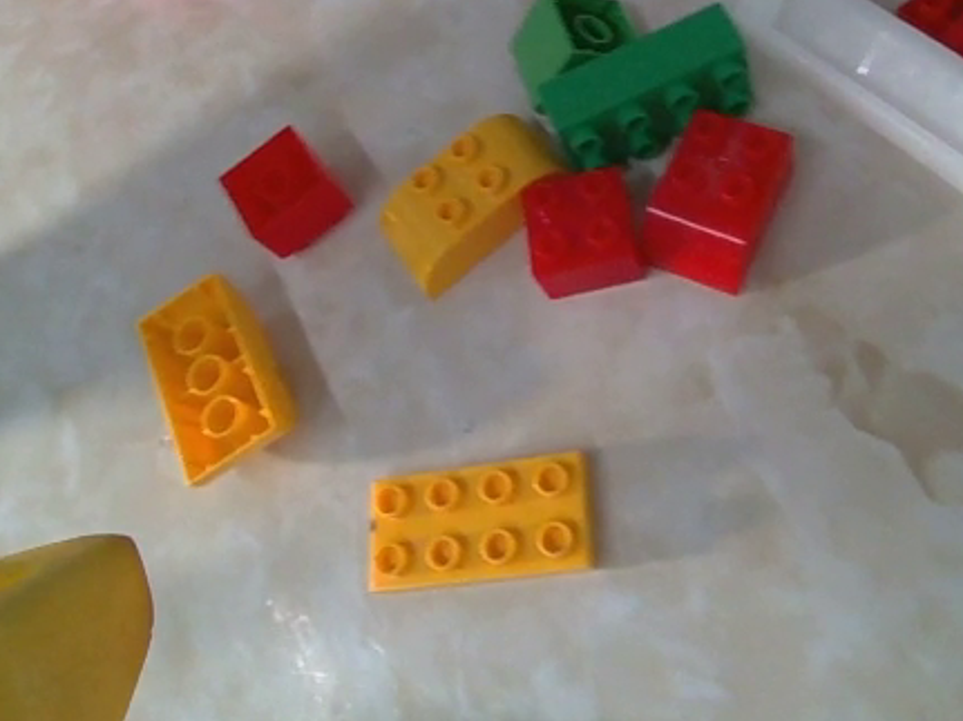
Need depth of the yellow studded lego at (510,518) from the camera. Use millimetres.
It's about 243 millimetres away.
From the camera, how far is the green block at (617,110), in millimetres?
Roughly 267 millimetres.
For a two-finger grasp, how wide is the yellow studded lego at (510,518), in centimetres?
Around 3.1 centimetres, I'd say.
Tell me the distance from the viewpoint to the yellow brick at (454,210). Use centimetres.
27.9 centimetres or so.
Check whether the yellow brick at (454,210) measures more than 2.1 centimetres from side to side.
yep
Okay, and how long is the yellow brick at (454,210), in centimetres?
My estimate is 5.9 centimetres.
